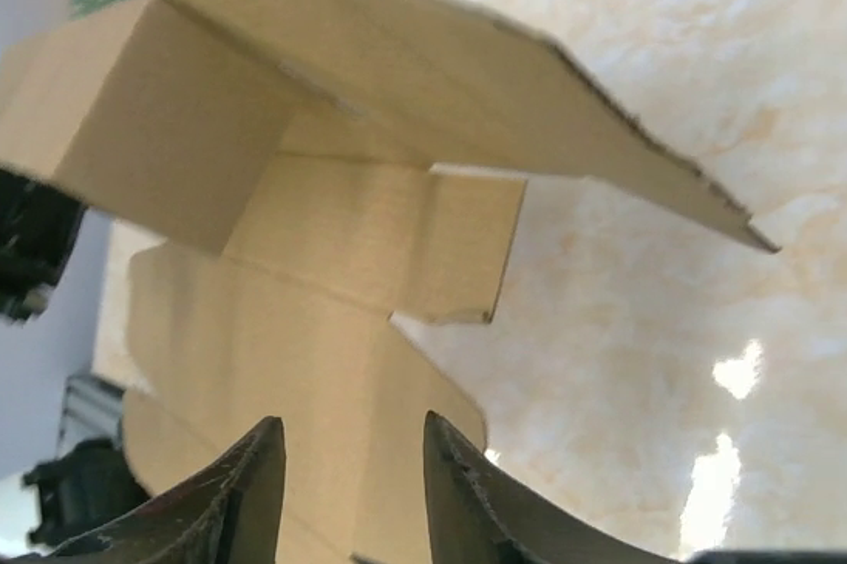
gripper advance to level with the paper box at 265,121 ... 0.058 meters
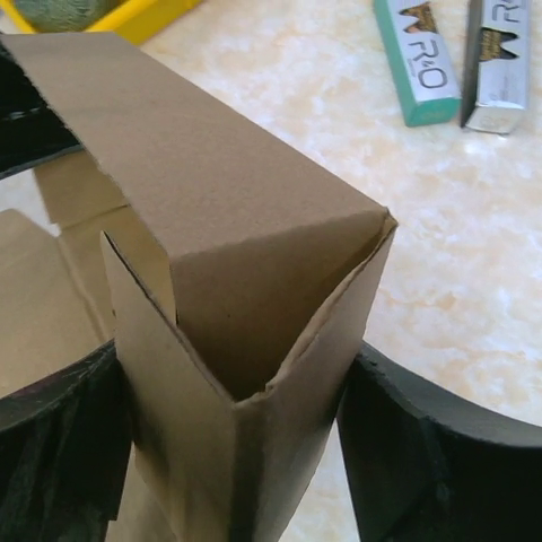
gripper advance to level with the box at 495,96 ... 0.334 meters
